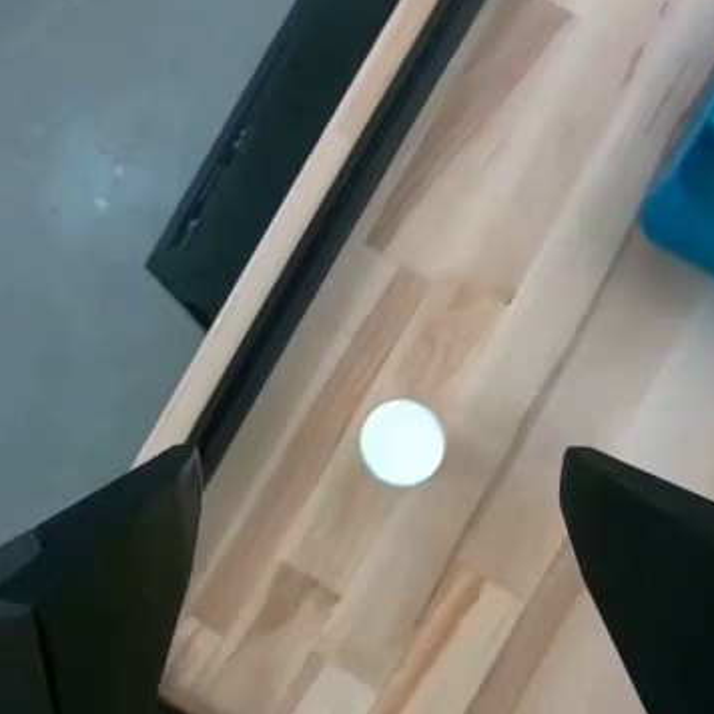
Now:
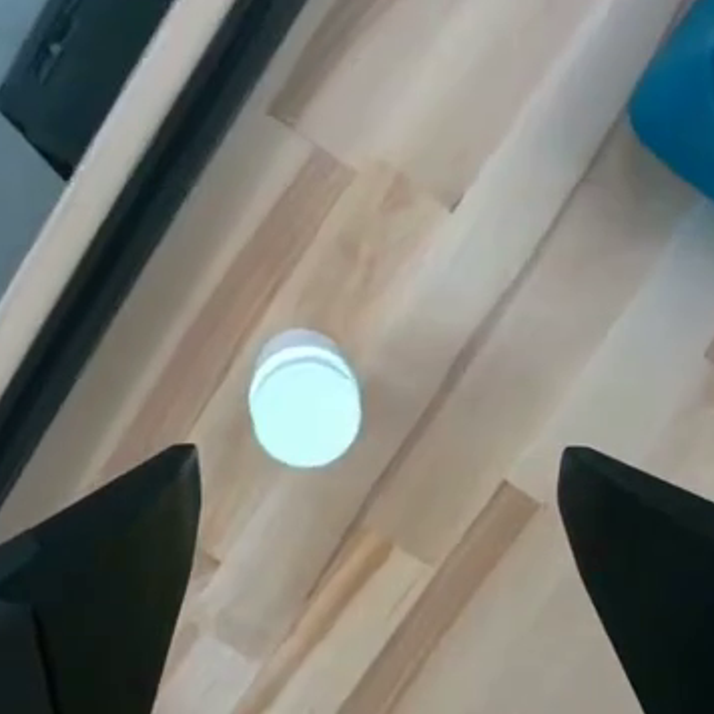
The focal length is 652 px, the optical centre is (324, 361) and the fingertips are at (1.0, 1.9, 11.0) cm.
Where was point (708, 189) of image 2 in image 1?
out of view
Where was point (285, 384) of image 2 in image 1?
[388, 424]
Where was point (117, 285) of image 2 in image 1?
[262, 368]
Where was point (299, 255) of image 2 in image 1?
[393, 345]
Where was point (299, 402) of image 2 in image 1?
[400, 441]
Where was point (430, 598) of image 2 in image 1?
[521, 632]
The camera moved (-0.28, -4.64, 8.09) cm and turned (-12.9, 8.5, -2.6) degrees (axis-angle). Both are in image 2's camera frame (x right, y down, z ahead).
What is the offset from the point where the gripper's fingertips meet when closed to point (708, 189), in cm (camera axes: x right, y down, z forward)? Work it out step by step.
In image 1: out of view, so can't triangulate
Estimated depth ~ 27.0 cm
Right of the camera ~ 16.1 cm
Down from the camera ~ -7.2 cm
From the fingertips = (right, down, depth) - fingertips = (16.1, -7.2, 27.0) - (1.0, 1.9, 11.0) = (15.1, -9.1, 16.0) cm
Between the fingers? no
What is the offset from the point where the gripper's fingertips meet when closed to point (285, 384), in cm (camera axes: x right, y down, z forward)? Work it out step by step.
In image 1: (388, 424)
Lens distortion: small
Corrected for the turn = (388, 424) rotated by (12.9, -8.5, 2.6) degrees = (291, 277)
Shift in y = 277 - 384 = -107 px
Pixels from centre = 277 - 361 = -84 px
Depth = (focal length * move down - pixels from centre * move ahead) / shift = (652 * (-4.64) - (-84) * 8.09) / (-107) = (-3025.28 - (-679.56)) / (-107) = -2345.72 / (-107) = 21.9 cm
Right of the camera = (x - centre x) * depth / focal length = (285 - 324) * 21.9 / 652 = -1.3 cm
Down from the camera = (y - centre y) * depth / focal length = (384 - 361) * 21.9 / 652 = 0.8 cm
From the fingertips = (right, down, depth) - fingertips = (-1.3, 0.8, 21.9) - (1.0, 1.9, 11.0) = (-2.3, -1.1, 10.9) cm
Between the fingers? no
